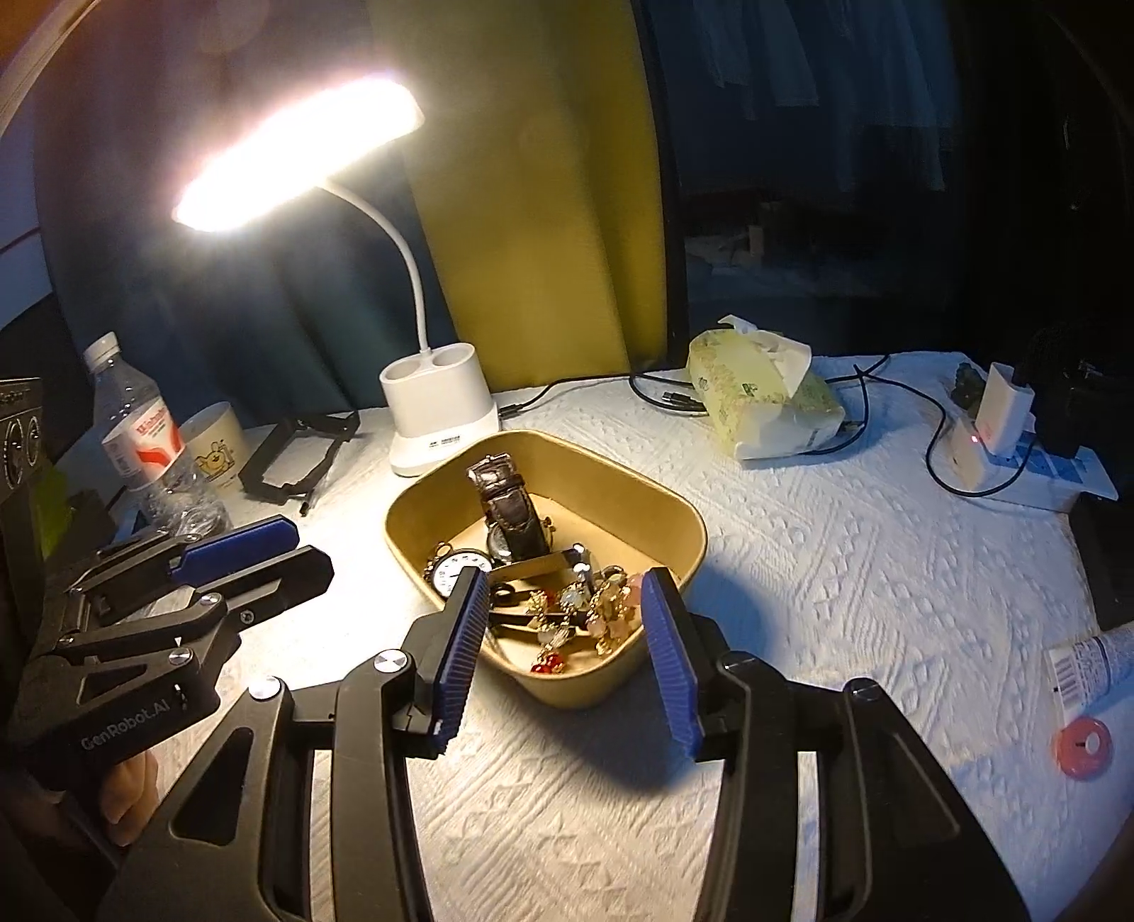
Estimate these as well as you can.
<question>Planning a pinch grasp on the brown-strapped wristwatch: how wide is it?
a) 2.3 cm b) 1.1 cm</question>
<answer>a) 2.3 cm</answer>
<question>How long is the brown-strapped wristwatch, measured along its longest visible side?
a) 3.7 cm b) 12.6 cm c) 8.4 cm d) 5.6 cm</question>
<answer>d) 5.6 cm</answer>
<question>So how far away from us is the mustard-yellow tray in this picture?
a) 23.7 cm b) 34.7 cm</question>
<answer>a) 23.7 cm</answer>
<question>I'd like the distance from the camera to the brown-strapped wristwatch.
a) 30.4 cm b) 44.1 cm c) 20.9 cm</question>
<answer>c) 20.9 cm</answer>
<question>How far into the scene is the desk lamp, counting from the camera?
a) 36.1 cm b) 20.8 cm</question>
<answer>a) 36.1 cm</answer>
